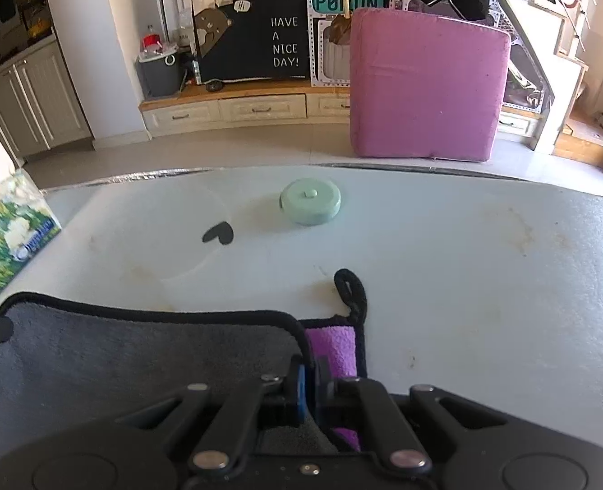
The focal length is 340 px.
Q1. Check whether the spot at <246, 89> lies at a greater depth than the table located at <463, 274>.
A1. yep

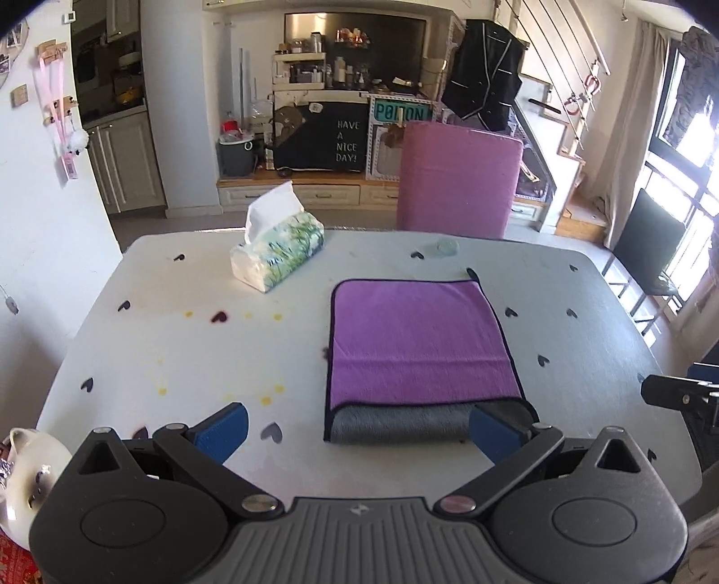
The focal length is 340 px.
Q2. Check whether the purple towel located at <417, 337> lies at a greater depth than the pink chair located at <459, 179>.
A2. nope

